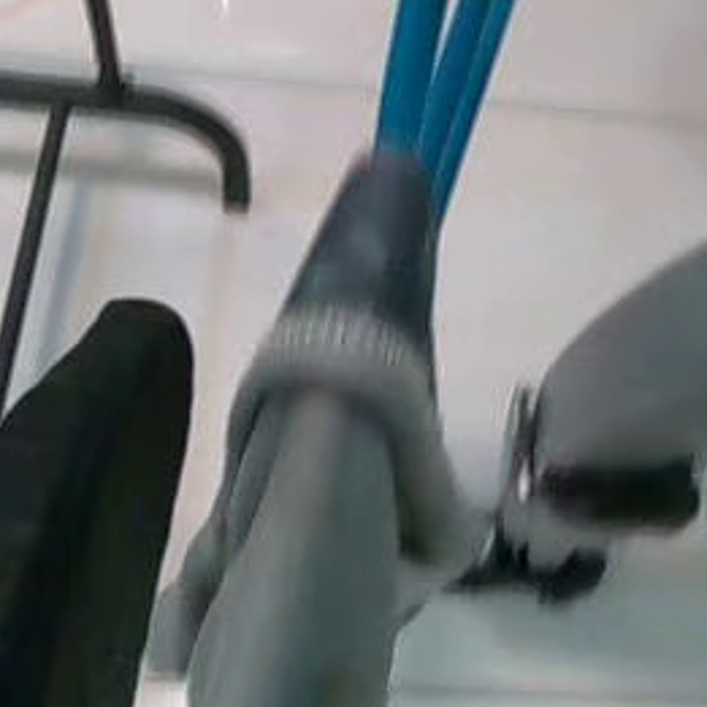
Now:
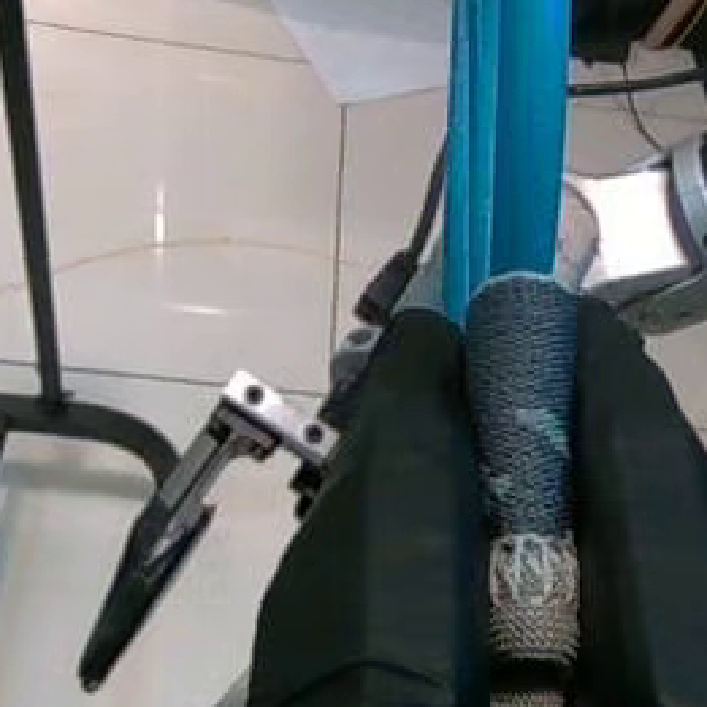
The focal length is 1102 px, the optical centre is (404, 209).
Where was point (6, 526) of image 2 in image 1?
[76, 221]
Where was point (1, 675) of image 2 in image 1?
hidden
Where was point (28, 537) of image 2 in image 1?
[98, 231]
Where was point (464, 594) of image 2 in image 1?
on the gripper
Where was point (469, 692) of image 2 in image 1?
on the gripper
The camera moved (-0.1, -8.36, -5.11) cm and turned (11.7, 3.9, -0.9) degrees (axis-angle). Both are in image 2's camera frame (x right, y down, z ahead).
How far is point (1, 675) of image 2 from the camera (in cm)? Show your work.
Same point in image 1: hidden, so can't triangulate
Estimated depth ~ 89.5 cm
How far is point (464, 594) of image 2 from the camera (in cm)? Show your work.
Same point in image 1: it moves with the camera, so can't triangulate
Estimated depth ~ 6.7 cm
